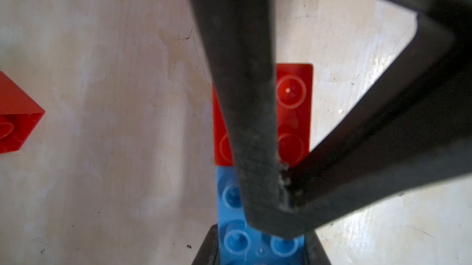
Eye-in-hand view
How far do the arm's fingertips sit from the light blue lego brick at x=260, y=263? Roughly is fine. Tell me briefly.
=> The light blue lego brick at x=260, y=263 lies roughly 2 centimeters from the fingertips.
